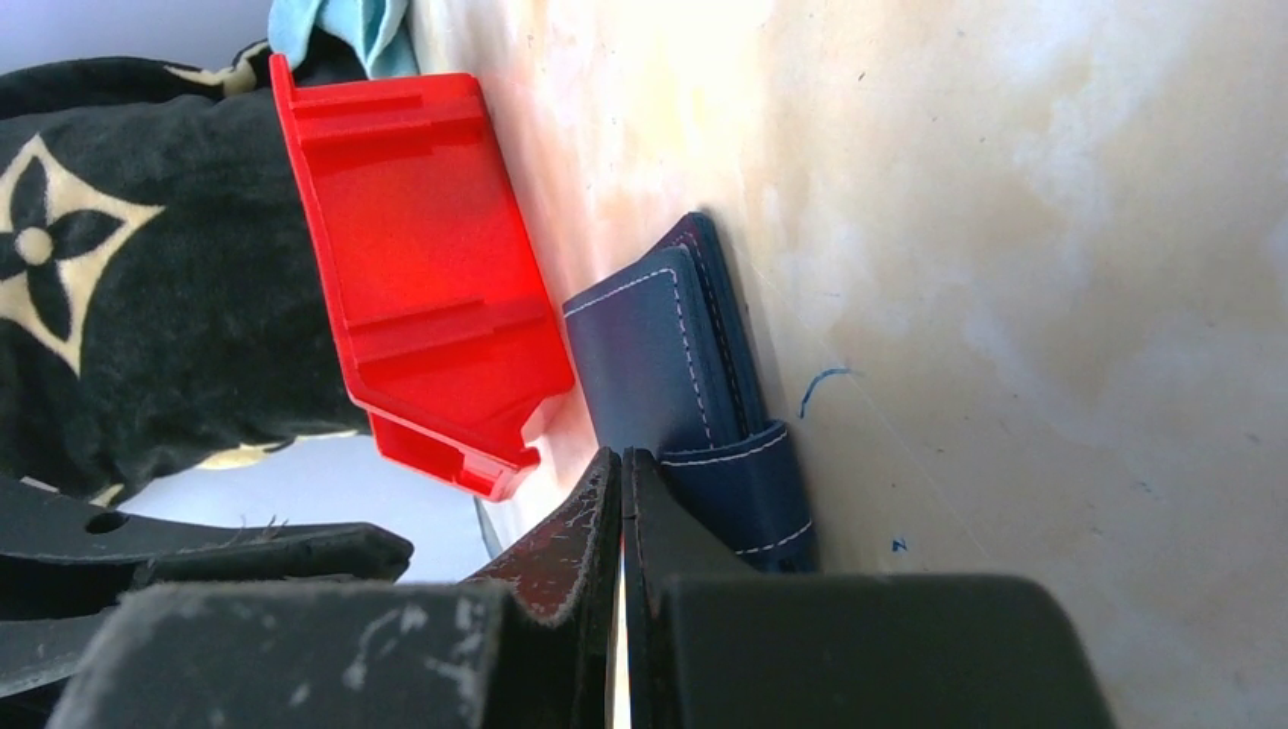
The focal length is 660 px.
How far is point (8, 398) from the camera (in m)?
0.45
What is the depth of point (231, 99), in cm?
50.7
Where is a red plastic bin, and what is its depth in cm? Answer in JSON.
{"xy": [444, 325], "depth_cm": 23.6}
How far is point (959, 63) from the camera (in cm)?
7.1
